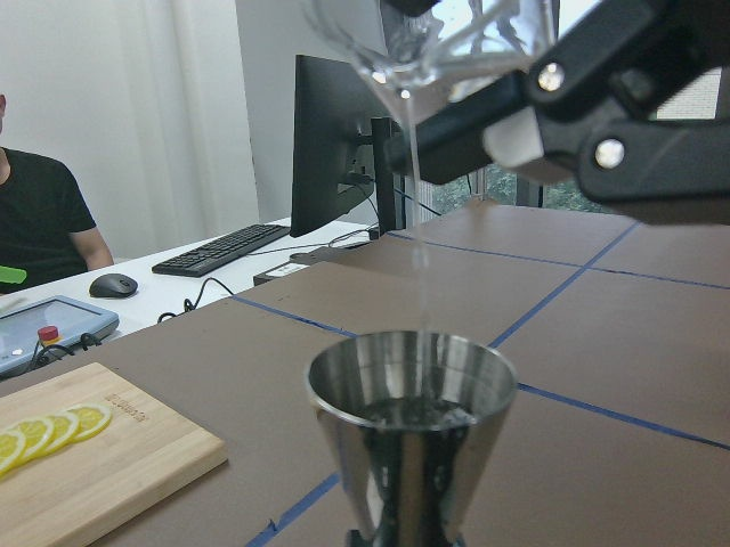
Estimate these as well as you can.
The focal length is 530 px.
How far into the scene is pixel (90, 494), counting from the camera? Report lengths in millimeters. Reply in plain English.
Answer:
Along the camera's viewing axis, pixel (90, 494) is 378 millimeters out.
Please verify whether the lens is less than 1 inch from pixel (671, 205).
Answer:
no
